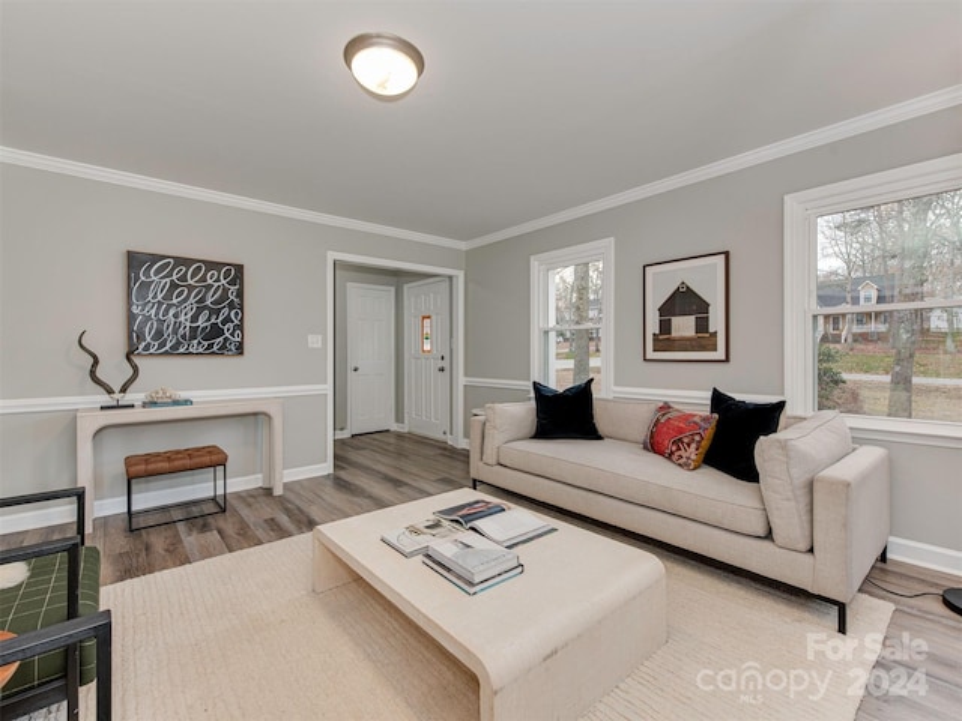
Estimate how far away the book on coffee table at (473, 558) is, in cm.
163.3
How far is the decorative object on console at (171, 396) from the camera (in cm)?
326.7
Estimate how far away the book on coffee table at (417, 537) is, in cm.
188.9
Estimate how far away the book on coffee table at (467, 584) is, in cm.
157.2
